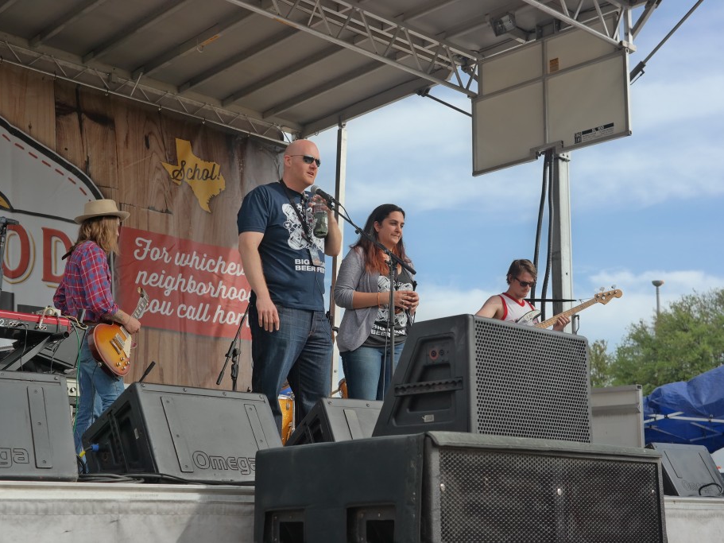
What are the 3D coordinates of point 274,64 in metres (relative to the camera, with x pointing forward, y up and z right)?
(8.52, 1.99, -0.84)

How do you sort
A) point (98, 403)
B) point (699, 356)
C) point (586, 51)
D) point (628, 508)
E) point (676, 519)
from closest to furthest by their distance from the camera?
1. point (628, 508)
2. point (676, 519)
3. point (98, 403)
4. point (586, 51)
5. point (699, 356)

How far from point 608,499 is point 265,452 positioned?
1013mm

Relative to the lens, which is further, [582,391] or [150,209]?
[150,209]

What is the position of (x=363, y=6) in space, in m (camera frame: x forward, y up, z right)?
(7.40, 2.21, 0.01)

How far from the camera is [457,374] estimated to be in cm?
250

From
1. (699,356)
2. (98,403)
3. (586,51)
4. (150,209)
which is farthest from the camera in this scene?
(699,356)

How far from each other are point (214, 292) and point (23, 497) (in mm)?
6729

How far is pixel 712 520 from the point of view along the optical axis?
366 cm

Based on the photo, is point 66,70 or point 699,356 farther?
point 699,356

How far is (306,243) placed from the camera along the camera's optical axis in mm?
4029

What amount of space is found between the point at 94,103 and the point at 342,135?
2.47m

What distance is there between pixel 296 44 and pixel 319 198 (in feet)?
14.7

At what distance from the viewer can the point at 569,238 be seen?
24.7 feet

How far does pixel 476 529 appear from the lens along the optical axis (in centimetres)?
224

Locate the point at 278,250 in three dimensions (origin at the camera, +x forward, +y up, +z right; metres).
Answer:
(3.97, 0.10, -0.37)

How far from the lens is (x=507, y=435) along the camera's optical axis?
2510 mm

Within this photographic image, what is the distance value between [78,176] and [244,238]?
4735mm

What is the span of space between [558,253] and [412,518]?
18.3 feet

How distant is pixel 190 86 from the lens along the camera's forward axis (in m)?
8.74

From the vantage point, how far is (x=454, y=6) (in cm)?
743

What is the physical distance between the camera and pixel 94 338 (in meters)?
4.12

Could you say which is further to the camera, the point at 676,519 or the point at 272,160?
the point at 272,160
